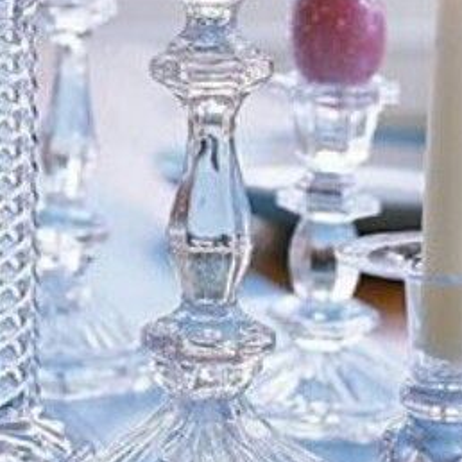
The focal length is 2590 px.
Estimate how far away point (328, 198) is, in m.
1.25
